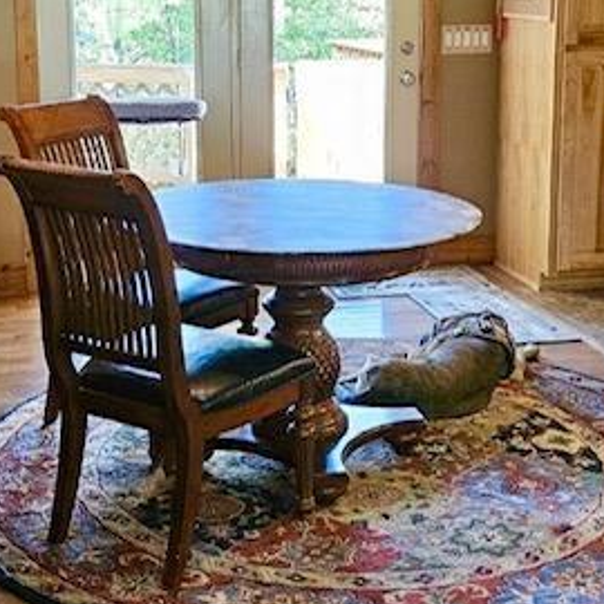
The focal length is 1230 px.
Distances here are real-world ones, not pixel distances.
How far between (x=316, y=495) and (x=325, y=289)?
0.63 meters

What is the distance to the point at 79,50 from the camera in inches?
217

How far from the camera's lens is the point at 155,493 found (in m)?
3.52

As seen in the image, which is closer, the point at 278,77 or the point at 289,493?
the point at 289,493

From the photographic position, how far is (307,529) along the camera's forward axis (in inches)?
130

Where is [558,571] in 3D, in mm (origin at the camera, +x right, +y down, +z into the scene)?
(622, 650, 3092)

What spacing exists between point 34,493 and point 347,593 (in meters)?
1.03

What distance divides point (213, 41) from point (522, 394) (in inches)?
92.2

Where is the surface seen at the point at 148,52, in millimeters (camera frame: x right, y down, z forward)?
(-711, -1156, 5602)

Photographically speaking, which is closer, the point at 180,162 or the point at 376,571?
the point at 376,571

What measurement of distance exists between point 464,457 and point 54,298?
4.56 ft

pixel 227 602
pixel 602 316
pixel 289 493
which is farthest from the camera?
pixel 602 316

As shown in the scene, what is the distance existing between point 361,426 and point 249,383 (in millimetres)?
818

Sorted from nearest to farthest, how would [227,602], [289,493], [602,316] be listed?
[227,602]
[289,493]
[602,316]

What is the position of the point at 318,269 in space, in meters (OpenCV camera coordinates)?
(0.04, -0.08, 3.15)

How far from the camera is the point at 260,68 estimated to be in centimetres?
572

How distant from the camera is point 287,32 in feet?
18.8

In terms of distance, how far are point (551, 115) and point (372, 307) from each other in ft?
3.87

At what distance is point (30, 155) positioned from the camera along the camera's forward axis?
11.9 ft

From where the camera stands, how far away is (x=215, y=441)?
3.41 meters

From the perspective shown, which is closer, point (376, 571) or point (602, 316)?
point (376, 571)

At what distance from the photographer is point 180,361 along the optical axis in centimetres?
285

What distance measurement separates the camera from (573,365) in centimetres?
462
